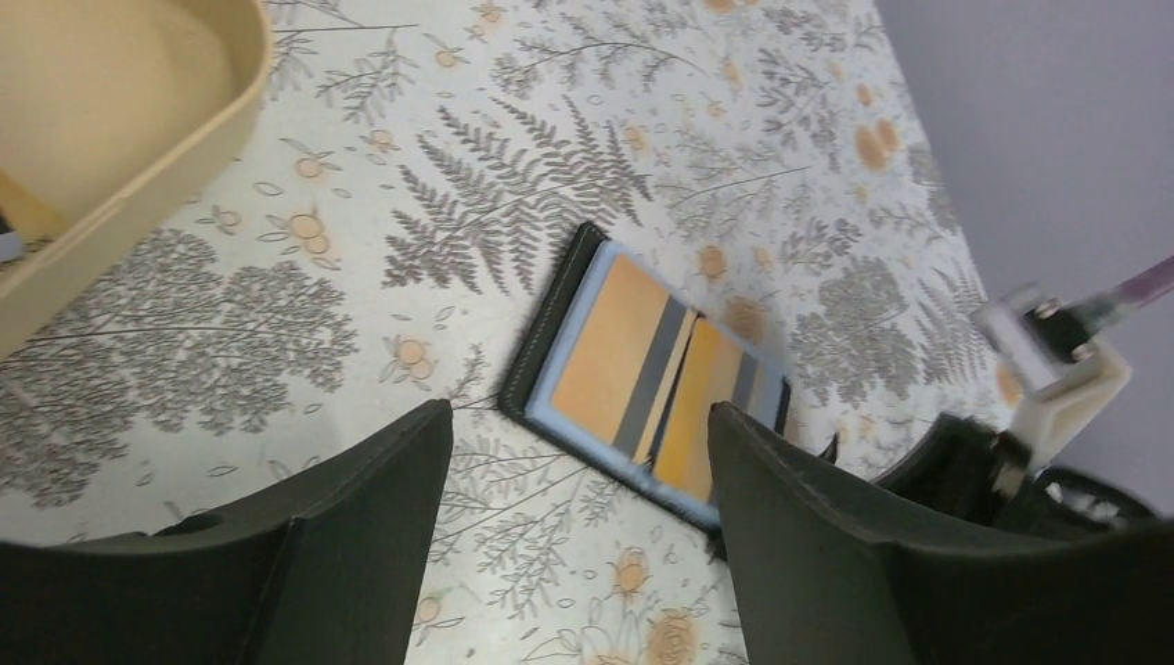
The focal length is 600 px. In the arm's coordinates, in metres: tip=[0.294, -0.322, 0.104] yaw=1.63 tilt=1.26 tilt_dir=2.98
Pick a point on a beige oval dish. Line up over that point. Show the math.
Beige oval dish: pixel (209, 139)
Spot straight below the gripper: (443, 454)
Gap right in the picture ≈ -0.091 m
Gap up in the picture ≈ 0.080 m
Picture right, in the arm's axes = (cos(yaw), sin(yaw)) = (cos(1.63), sin(1.63)) = (-0.059, 0.998)
Picture up, in the arm's axes = (-sin(yaw), cos(yaw)) = (-0.998, -0.059)
Move = gap right × picture right + gap up × picture up = -0.091 × (-0.059, 0.998) + 0.080 × (-0.998, -0.059) = (-0.074, -0.096) m
Goal = tip + move = (0.294, -0.322) + (-0.074, -0.096) = (0.220, -0.418) m
Length of the move = √((-0.074)² + (-0.096)²) = 0.121 m
Already lined up (within 0.02 m)? 0.121 ≥ 0.02, so no
